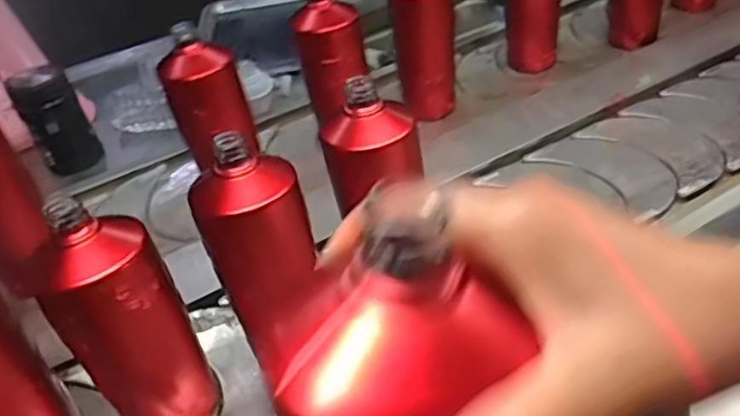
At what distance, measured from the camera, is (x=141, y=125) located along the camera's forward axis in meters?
1.005

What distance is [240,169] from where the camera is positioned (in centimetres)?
48.5

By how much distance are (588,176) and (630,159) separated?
6.8cm

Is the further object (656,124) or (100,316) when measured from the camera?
(656,124)

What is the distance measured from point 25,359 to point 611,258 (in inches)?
17.47

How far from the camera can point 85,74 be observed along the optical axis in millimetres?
1393

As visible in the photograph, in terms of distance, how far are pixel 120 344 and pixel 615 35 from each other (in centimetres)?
79.1

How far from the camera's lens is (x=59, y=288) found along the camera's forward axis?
45.2 centimetres

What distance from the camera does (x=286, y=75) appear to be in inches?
40.76

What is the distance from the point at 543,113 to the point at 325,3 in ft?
0.981

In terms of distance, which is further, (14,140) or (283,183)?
(14,140)

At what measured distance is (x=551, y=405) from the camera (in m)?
0.150

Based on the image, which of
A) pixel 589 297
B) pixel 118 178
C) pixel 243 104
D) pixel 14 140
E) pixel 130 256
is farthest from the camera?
pixel 14 140

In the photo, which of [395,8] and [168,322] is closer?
[168,322]

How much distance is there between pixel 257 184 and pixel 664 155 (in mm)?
497

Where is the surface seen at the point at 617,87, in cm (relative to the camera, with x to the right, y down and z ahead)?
(32.4, -15.7, 81.0)

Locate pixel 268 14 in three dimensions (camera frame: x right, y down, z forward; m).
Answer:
(-0.195, -0.384, 1.294)

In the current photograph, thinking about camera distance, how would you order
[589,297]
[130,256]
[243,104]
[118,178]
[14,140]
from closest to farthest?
[589,297] → [130,256] → [243,104] → [118,178] → [14,140]

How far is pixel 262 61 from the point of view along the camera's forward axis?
1.104 meters

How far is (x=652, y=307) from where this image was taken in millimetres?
167

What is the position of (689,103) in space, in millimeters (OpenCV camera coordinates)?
(408, -134, 782)

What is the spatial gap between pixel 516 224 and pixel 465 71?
0.797 metres

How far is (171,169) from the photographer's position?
849 millimetres
